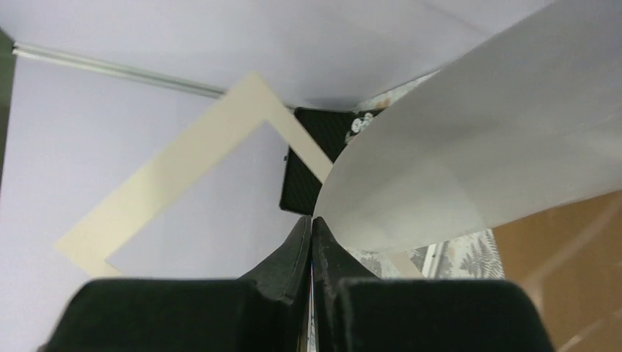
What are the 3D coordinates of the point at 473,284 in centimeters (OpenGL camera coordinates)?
(1.6, -1.1, -3.2)

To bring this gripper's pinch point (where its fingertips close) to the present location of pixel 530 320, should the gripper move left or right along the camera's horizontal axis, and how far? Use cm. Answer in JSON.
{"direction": "right", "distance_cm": 2.2}

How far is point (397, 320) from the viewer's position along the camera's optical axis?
0.099ft

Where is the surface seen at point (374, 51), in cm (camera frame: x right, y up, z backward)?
(12.3, 26.0, -64.2)

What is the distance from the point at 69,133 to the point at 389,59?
2.913 ft

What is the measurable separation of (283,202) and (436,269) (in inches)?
20.86

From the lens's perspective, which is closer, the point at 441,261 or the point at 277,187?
the point at 441,261

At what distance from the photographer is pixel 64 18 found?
0.666 meters

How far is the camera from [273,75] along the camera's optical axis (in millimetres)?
828

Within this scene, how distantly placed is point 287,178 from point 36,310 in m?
0.784

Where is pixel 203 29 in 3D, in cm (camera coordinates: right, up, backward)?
(-22.3, 30.2, -63.5)

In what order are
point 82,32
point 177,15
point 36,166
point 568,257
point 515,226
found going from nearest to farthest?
point 568,257
point 515,226
point 177,15
point 82,32
point 36,166

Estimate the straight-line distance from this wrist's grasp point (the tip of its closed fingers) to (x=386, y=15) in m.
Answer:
0.480

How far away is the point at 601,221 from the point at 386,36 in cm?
43.0

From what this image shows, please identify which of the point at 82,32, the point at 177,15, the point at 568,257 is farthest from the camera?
the point at 82,32

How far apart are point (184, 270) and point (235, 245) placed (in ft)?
0.563

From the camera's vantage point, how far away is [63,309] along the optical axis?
0.881 m

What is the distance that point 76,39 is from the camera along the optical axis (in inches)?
29.80

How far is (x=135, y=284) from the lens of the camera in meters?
0.033

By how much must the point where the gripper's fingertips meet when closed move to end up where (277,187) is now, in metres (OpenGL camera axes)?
(-0.125, -0.008, -0.949)

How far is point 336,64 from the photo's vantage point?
718 millimetres

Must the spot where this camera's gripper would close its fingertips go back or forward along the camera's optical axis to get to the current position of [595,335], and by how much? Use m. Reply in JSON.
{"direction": "forward", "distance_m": 0.228}

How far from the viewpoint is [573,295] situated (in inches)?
15.80

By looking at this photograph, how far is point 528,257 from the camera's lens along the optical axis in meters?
0.460

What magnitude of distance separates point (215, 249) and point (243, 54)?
2.022 feet

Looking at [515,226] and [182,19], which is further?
[182,19]

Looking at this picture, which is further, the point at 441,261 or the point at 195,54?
the point at 195,54
